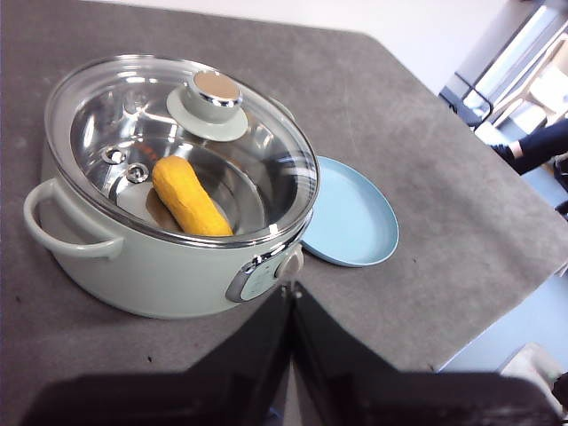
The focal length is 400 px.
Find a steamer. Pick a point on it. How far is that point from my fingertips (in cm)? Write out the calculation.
Where the fingertips would meet: pixel (290, 294), depth ≈ 13.3 cm
Steamer: pixel (160, 267), depth ≈ 30.8 cm
Ahead = object depth − fingertip depth = 30.8 − 13.3 = 17.5 cm
Right of the fingertips ≈ -9.9 cm
Down from the fingertips ≈ 1.4 cm
Distance = √(ahead² + right² + down²) = √(17.5² + (-9.9)² + 1.4²) = 20.2 cm
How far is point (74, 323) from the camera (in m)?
0.357
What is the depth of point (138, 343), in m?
0.367
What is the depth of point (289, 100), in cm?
74.8
